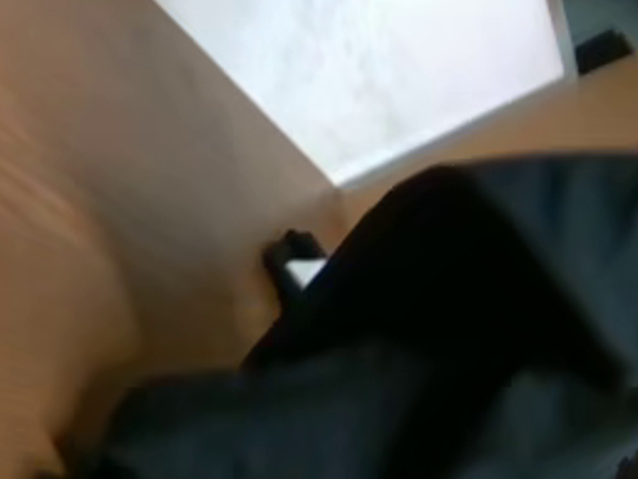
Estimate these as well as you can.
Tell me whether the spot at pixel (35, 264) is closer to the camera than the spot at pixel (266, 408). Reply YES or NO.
NO.

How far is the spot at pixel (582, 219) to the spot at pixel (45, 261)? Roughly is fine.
26 centimeters.

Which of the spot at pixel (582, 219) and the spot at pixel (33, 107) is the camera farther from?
The spot at pixel (33, 107).

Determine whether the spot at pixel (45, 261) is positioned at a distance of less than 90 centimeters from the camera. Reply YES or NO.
YES.

